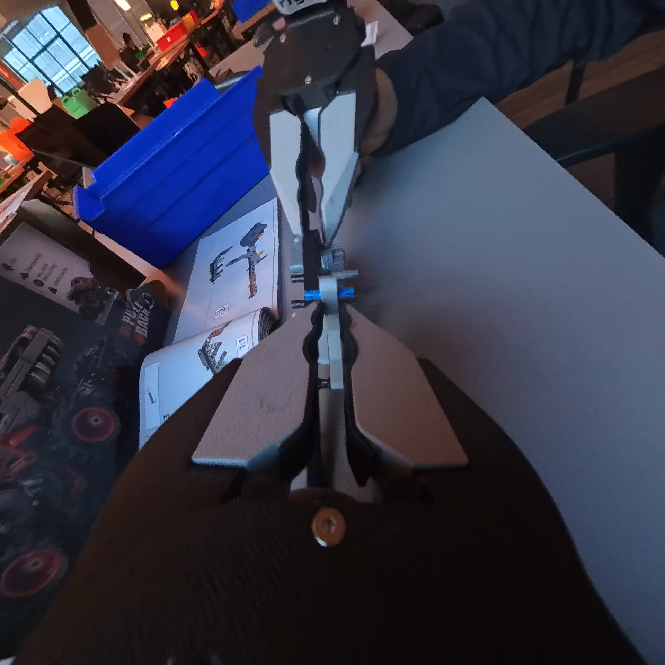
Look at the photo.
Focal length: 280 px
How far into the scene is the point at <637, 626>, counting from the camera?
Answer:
9.5 centimeters
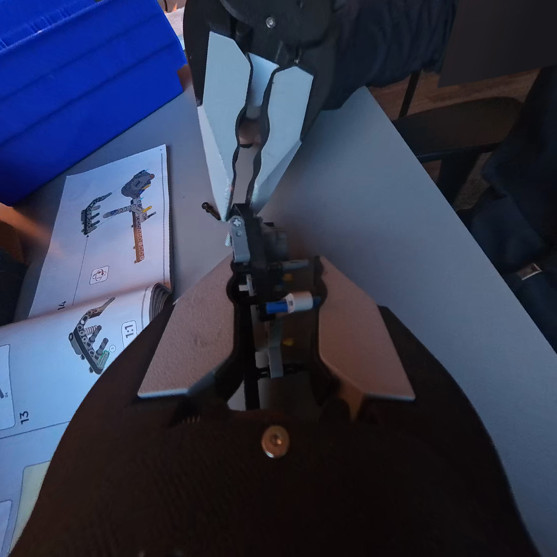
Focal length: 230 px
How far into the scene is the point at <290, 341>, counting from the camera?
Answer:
12.4 centimeters
